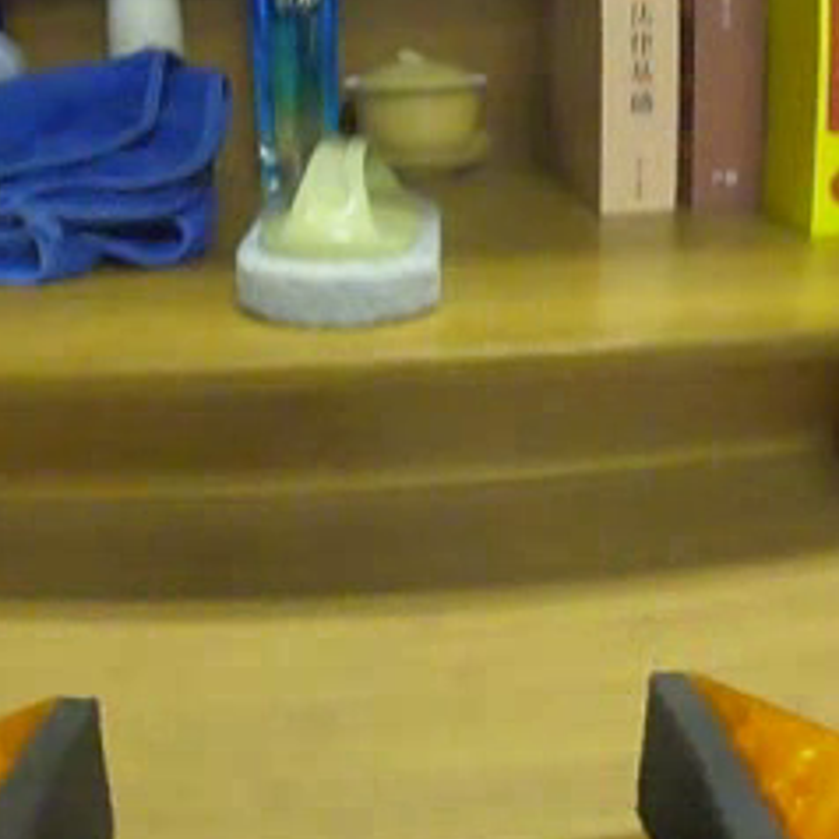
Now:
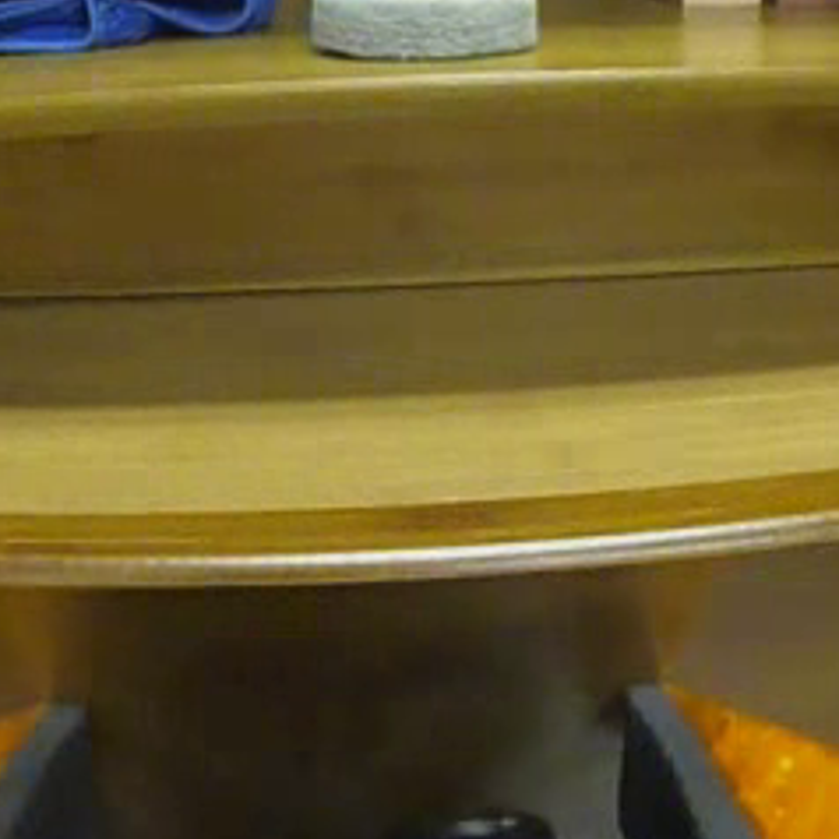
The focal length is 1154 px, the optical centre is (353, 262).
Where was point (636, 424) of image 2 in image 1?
[524, 636]
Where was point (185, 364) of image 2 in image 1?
[131, 566]
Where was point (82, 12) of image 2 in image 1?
[33, 249]
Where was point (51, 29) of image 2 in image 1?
[6, 262]
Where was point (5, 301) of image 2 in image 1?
out of view
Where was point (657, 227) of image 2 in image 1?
[565, 431]
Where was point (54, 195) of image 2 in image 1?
[14, 403]
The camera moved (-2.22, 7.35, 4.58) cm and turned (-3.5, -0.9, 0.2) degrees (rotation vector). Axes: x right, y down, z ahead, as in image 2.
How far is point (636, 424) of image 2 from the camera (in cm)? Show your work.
Match in image 1: (524, 636)
Lens distortion: too large to triangulate
Estimated depth ≈ 36.8 cm
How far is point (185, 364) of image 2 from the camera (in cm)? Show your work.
Match in image 1: (131, 566)
Lens distortion: too large to triangulate
Estimated depth ≈ 42.2 cm
